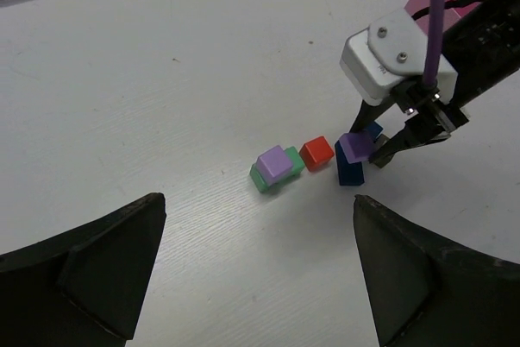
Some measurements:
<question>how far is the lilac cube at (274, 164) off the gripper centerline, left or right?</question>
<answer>1.0 centimeters to the right</answer>
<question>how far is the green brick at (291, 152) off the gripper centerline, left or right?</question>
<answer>3.1 centimeters to the right</answer>
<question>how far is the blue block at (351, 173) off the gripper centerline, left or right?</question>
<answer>10.9 centimeters to the right</answer>
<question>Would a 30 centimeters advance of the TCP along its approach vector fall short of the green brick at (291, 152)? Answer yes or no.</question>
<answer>no</answer>
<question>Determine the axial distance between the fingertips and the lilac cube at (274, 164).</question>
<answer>about 15.4 centimeters</answer>
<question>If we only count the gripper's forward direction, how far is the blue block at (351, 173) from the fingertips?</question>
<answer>about 18.5 centimeters</answer>
